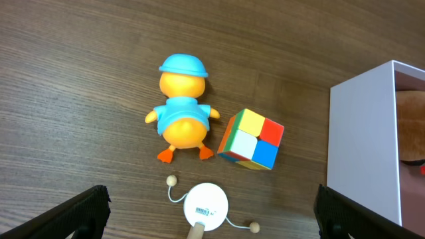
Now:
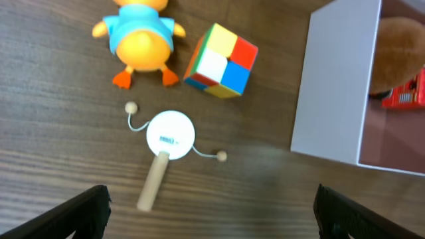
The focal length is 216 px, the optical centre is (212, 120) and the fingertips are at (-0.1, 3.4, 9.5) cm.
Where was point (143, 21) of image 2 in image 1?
[185, 110]
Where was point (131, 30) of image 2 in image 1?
[176, 119]
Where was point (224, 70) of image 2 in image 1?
[254, 148]
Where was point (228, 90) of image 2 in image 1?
[259, 165]
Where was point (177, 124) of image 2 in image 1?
[212, 196]
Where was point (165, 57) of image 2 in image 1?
[202, 137]
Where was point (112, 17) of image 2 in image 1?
[161, 107]
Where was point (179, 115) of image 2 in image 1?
[214, 187]
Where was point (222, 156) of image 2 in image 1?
[254, 227]
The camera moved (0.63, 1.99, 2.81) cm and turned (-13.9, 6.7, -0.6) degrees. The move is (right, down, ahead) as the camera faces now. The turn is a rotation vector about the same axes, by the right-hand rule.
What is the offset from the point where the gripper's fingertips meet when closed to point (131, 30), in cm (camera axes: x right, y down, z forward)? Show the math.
Match in image 1: (176, 119)
Lens distortion: small
Corrected for the turn = (176, 119) rotated by (13.9, -6.7, 0.6) degrees = (148, 64)
Disparity in y = 64 - 30 = 34 px
Pixels from centre = 64 - 120 = -56 px
Depth = (focal length * move down - pixels from centre * move ahead) / disparity = (216 * 1.99 - (-56) * 2.81) / 34 = (429.84 - (-157.36)) / 34 = 587.2 / 34 = 17.3 cm
Right of the camera = (x - centre x) * depth / focal length = (131 - 212) * 17.3 / 216 = -6.5 cm
Down from the camera = (y - centre y) * depth / focal length = (30 - 120) * 17.3 / 216 = -7.2 cm
From the fingertips = (right, down, depth) - fingertips = (-6.5, -7.2, 17.3) - (-0.1, 3.4, 9.5) = (-6.4, -10.6, 7.8) cm
Is that point where the fingertips would close? no
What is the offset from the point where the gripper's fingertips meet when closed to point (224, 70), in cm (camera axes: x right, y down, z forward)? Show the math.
Match in image 1: (254, 148)
Lens distortion: small
Corrected for the turn = (254, 148) rotated by (13.9, -6.7, 0.6) degrees = (228, 96)
Disparity in y = 96 - 70 = 26 px
Pixels from centre = 96 - 120 = -24 px
Depth = (focal length * move down - pixels from centre * move ahead) / disparity = (216 * 1.99 - (-24) * 2.81) / 26 = (429.84 - (-67.44)) / 26 = 497.28 / 26 = 19.1 cm
Right of the camera = (x - centre x) * depth / focal length = (224 - 212) * 19.1 / 216 = 1.1 cm
Down from the camera = (y - centre y) * depth / focal length = (70 - 120) * 19.1 / 216 = -4.4 cm
From the fingertips = (right, down, depth) - fingertips = (1.1, -4.4, 19.1) - (-0.1, 3.4, 9.5) = (1.2, -7.8, 9.6) cm
Is that point where the fingertips would close? no
